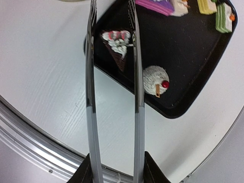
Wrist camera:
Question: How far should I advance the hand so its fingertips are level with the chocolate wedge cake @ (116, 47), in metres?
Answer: 0.140 m.

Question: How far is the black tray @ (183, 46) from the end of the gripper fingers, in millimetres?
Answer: 243 mm.

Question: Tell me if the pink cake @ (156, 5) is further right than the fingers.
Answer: Yes.

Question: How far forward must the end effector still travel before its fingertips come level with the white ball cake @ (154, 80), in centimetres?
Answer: 14.1 cm.

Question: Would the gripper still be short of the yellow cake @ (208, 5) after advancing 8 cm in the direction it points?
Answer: Yes.

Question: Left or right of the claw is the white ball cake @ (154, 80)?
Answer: Right.

